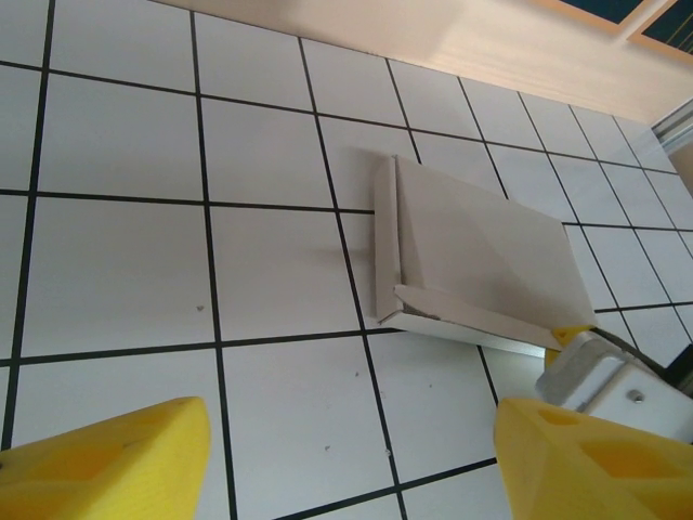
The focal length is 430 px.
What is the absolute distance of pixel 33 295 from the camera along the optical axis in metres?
0.229

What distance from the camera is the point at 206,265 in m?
0.276

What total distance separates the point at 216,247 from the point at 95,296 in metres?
0.076

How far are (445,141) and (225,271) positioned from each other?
27.4 centimetres

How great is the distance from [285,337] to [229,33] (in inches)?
11.02

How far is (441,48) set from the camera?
464mm

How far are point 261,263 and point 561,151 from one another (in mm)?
426

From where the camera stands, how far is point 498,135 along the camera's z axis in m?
0.485

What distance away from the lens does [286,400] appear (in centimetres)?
26.0

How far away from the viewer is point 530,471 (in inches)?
3.05

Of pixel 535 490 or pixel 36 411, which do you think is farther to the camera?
pixel 36 411

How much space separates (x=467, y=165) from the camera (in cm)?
43.6

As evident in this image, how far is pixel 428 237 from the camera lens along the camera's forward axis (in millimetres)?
318

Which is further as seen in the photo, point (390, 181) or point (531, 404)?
point (390, 181)

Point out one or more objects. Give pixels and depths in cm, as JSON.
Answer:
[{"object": "tiled table", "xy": [120, 294], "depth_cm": 24.7}, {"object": "paper box", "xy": [487, 239], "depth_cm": 34.9}]

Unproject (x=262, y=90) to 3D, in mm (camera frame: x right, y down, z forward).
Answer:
(-70, -147, 365)

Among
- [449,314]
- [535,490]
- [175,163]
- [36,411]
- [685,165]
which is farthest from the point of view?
[685,165]

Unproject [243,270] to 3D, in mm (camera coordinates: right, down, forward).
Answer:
(-68, 5, 285)
